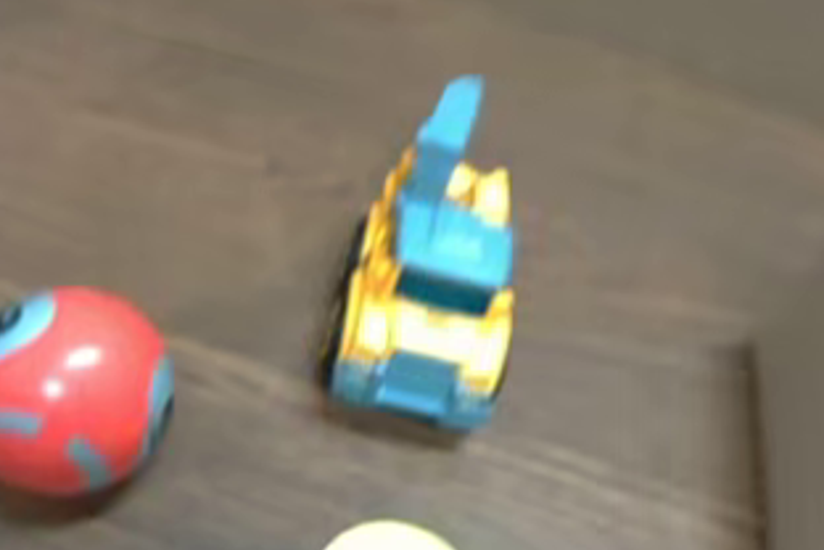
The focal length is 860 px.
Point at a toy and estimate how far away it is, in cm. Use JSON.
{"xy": [62, 376], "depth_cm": 21.9}
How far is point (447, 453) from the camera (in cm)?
30.8
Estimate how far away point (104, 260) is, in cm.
32.5
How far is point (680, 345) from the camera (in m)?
0.388
